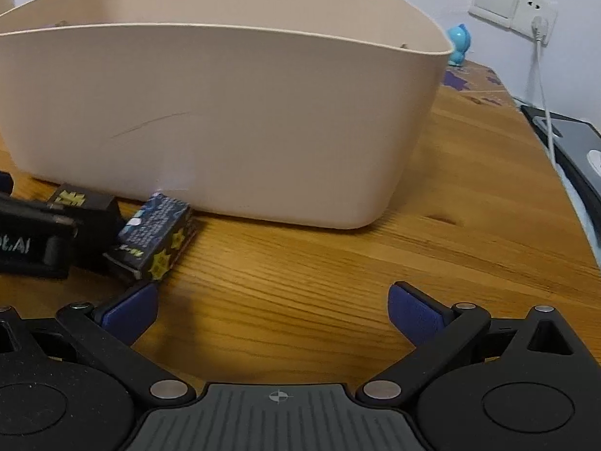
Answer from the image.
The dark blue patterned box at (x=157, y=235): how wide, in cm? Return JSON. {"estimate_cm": 3.3}
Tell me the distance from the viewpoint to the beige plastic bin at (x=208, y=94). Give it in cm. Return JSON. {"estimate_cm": 14.9}
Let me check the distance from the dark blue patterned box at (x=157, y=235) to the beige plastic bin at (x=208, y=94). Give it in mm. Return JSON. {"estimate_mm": 74}
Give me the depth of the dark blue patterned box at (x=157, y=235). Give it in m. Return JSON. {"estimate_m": 0.173}
